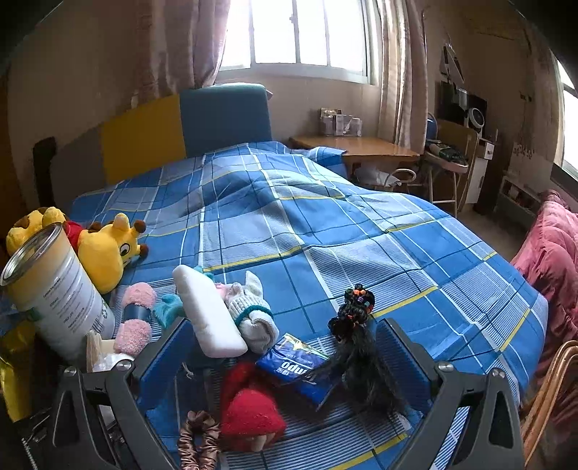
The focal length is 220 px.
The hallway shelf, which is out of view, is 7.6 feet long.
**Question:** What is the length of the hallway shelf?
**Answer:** 7.6 feet.

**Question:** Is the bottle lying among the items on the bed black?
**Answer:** No, the bottle is white.

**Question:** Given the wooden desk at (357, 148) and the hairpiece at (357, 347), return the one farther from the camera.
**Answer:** The wooden desk

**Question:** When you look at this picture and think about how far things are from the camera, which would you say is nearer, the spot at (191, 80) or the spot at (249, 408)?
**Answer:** The spot at (249, 408)

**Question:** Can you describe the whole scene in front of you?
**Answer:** I'm looking at a bedroom with a large bed covered in a blue plaid spread, with soft toys, a can, a white bottle and other small items near my gripper. Behind the bed there is a bright window with curtains and a wooden desk. Some pink bedding is visible at the right edge.

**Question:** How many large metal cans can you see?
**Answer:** One.

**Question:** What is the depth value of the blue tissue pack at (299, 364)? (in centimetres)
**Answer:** 18.8 centimetres

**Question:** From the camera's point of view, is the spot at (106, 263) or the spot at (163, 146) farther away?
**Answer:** The spot at (163, 146)

